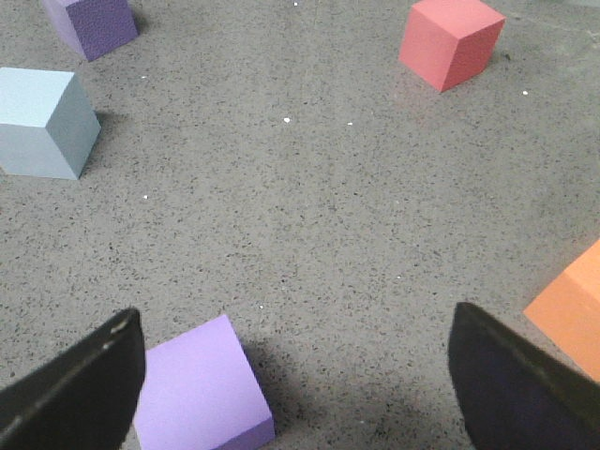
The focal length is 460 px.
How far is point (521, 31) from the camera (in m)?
0.511
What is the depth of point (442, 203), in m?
0.375
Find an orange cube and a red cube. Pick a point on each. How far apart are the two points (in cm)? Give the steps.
Orange cube: at (565, 311), depth: about 28.8 cm
Red cube: at (451, 35), depth: about 40.8 cm
Offset across the image: about 21.9 cm
Depth offset = 40.8 - 28.8 = 12.0 cm
Straight-line distance = sqrt(offset across the image^2 + depth offset^2) = sqrt(21.9^2 + 12.0^2) = 25.0 cm
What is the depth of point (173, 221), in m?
0.359
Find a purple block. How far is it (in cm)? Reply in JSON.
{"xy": [202, 402], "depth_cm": 22.9}
